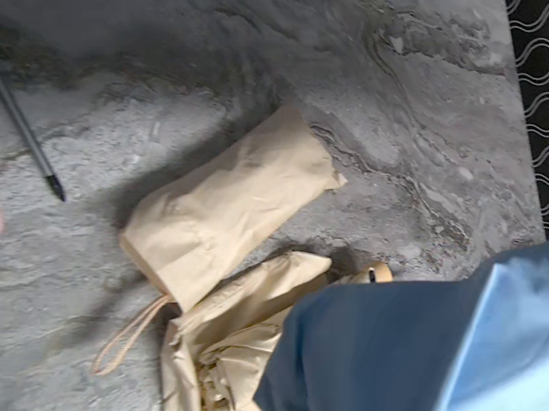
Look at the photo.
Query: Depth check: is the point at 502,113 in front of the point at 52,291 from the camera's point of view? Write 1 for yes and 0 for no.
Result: 0
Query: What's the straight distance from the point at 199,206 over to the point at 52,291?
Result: Approximately 3.7 inches
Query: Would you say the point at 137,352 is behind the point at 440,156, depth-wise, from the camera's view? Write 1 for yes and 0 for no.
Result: 0
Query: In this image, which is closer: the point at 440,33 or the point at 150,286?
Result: The point at 150,286
